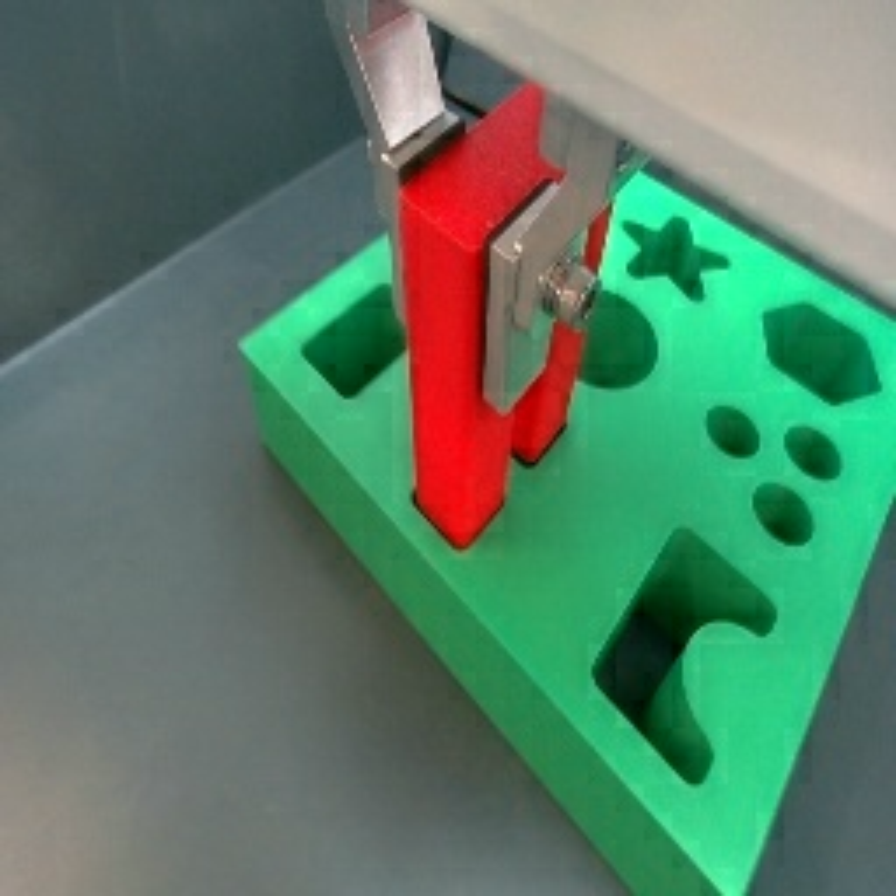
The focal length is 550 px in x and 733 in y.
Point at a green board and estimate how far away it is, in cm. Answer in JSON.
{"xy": [656, 610], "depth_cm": 22.8}
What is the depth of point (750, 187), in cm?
6.5
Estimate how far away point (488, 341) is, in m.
0.13
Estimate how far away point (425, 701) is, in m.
0.21
